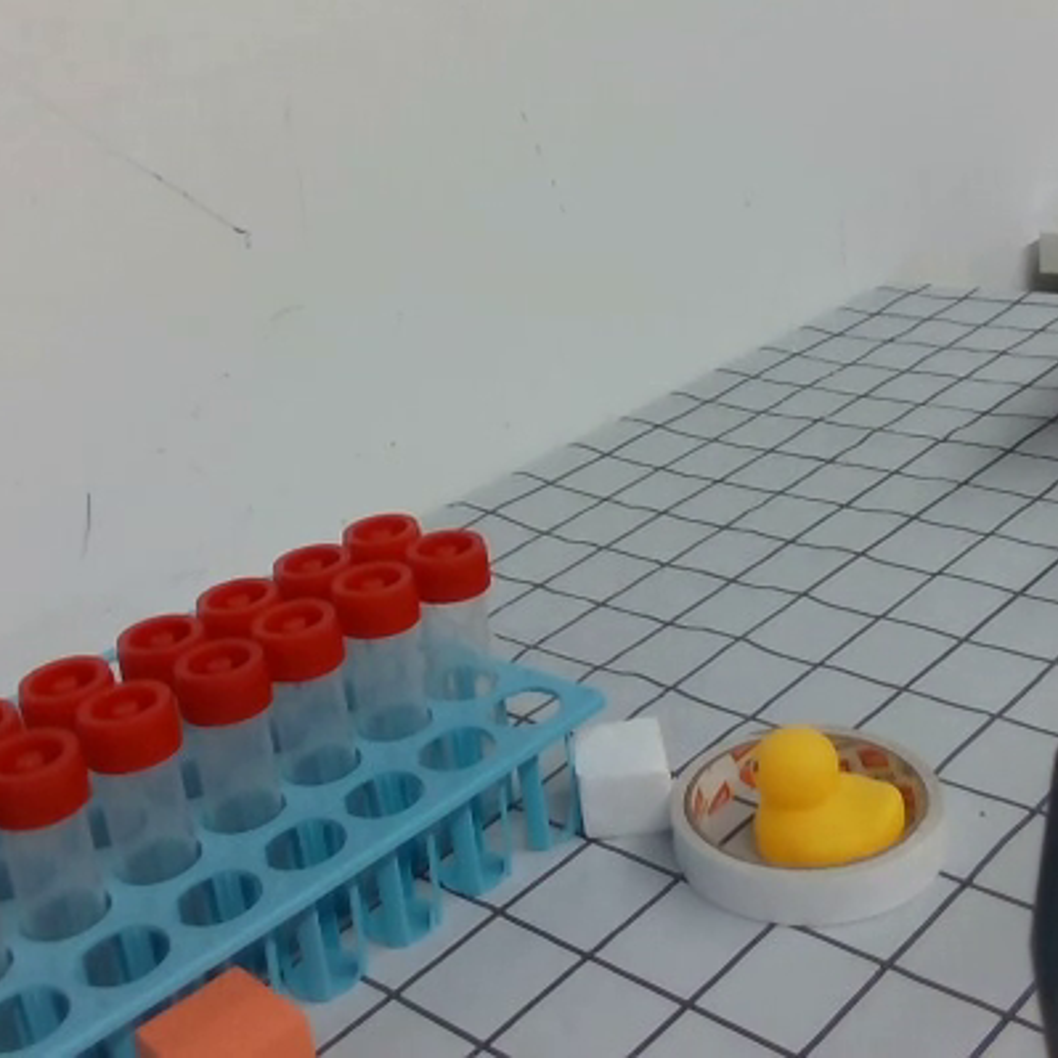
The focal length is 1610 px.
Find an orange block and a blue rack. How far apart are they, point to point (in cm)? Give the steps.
Orange block: pixel (234, 1019), depth ≈ 45.1 cm
Blue rack: pixel (287, 900), depth ≈ 48.4 cm
Gap in the image plane ≈ 2.5 cm
Depth gap = 48.4 - 45.1 = 3.3 cm
Total distance = √(gap in the image plane² + depth gap²) = √(2.5² + 3.3²) = 4.1 cm
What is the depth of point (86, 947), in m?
0.470
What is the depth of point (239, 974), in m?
0.466
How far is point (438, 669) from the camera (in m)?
0.576
